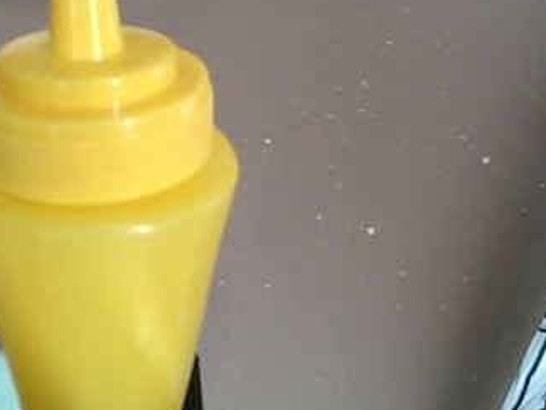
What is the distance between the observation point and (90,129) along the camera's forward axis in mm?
81

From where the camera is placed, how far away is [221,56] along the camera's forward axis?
0.255m

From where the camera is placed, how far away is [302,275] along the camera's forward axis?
14.63 inches

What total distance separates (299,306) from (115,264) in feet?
1.004

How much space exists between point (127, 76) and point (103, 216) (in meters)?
0.019

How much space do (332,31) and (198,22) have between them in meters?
0.068

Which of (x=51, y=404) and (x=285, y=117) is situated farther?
(x=285, y=117)

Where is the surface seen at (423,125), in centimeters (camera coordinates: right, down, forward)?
(7.8, -4.2, 35.7)

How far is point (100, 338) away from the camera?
0.308ft

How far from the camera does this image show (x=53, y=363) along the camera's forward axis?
3.79 inches

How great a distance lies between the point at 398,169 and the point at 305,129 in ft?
0.266

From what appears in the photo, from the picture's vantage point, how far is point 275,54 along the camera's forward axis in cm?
27.1

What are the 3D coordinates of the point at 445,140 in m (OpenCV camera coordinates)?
(0.094, -0.036, 0.376)

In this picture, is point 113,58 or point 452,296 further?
point 452,296

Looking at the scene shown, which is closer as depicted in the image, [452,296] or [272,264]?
[272,264]

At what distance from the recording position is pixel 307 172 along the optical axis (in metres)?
0.325

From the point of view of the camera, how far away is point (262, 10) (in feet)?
0.835

